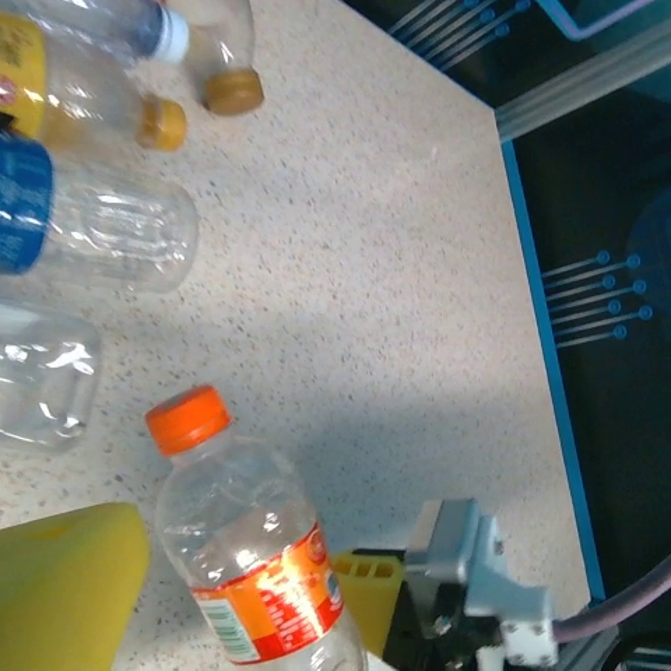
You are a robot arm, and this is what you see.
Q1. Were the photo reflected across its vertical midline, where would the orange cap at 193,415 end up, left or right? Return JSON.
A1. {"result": "right"}

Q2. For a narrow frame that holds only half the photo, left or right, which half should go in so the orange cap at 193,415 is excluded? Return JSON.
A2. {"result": "right"}

